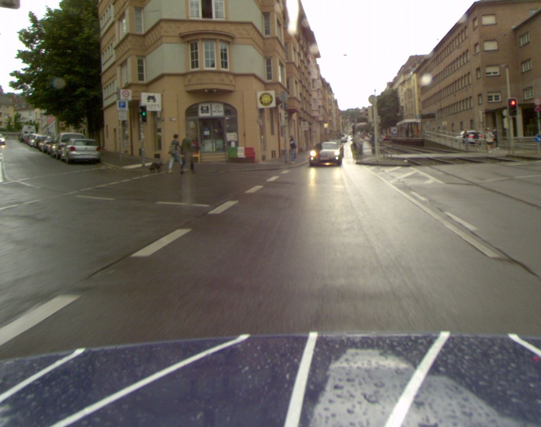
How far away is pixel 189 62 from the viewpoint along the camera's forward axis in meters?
21.9

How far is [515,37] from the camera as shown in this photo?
4278 centimetres

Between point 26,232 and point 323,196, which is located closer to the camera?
point 26,232

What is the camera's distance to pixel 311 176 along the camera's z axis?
15770 mm

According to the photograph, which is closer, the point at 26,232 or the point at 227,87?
the point at 26,232

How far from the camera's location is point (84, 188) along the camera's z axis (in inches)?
550

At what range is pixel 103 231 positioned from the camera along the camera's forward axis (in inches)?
308

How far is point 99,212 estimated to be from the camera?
9.81 m

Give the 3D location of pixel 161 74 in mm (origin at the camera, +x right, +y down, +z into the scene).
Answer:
(-6250, -8062, 22360)

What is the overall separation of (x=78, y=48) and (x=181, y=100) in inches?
834

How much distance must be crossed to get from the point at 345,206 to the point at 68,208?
6.80 meters

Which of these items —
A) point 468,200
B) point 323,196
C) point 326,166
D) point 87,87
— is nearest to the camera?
point 468,200

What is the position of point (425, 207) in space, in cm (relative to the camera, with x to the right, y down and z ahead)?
(349, -14, 850)

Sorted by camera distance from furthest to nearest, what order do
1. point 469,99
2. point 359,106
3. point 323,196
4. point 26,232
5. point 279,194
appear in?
point 469,99 → point 359,106 → point 279,194 → point 323,196 → point 26,232

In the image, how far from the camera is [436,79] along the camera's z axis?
69154 millimetres

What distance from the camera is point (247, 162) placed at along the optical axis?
2330 centimetres

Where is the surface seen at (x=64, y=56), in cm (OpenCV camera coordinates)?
(-1858, -1441, 3573)

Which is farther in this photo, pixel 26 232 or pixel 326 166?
pixel 326 166

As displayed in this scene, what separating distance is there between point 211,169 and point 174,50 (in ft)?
26.9

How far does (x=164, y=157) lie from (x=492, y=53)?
142 feet

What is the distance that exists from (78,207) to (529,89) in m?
50.7

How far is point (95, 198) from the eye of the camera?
11585mm

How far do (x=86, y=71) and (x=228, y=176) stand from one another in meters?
27.8
